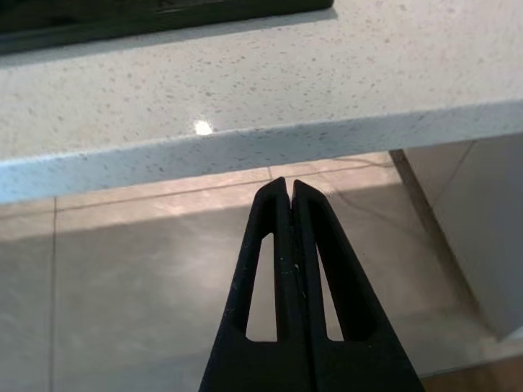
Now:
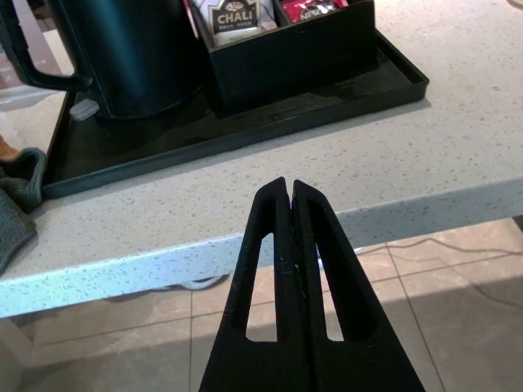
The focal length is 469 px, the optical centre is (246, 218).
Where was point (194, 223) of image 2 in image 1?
[61, 128]
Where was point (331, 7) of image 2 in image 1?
out of view
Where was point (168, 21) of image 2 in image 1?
out of view
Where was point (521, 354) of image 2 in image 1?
[369, 256]
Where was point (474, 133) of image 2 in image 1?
[378, 56]
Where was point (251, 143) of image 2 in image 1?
[134, 33]
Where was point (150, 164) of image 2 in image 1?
[1, 45]
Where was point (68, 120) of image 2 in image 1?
out of view
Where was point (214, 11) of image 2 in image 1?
out of view
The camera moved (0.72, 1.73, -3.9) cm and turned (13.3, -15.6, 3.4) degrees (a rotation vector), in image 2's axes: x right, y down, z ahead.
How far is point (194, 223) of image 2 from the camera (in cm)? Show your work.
In image 1: (61, 128)
Lens distortion: small
Without the rotation = (61, 128) rotated by (-13.3, 15.6, -3.4) degrees = (198, 247)
Shift in y = 247 − 223 = 24 px
Pixels from centre = 247 − 218 = 29 px
Depth = (focal length × move down − pixels from centre × move ahead) / shift = (469 × 1.73 − 29 × (-3.9)) / 24 = (811.37 − (-113.1)) / 24 = 924.47 / 24 = 38.5 cm
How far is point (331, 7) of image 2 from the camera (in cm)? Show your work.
In image 1: out of view, so can't triangulate
Depth ≈ 49.7 cm
